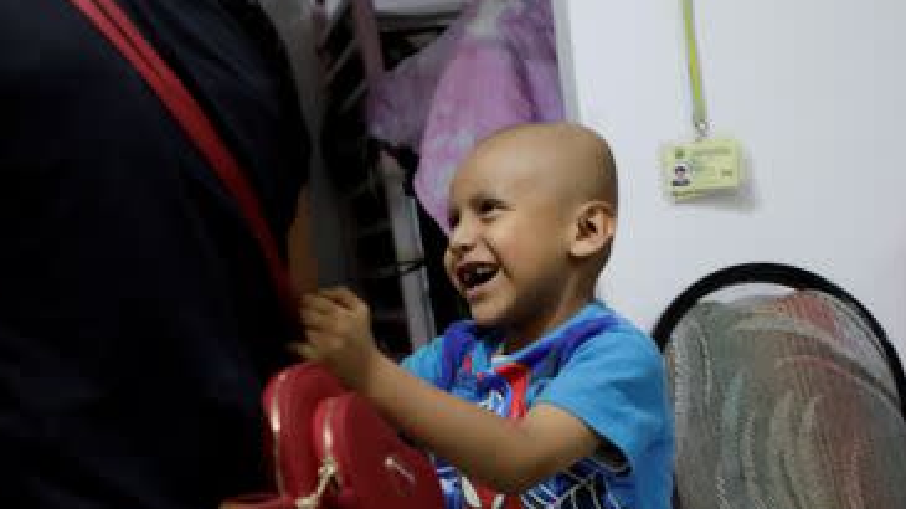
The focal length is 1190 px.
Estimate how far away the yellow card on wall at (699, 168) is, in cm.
177.1
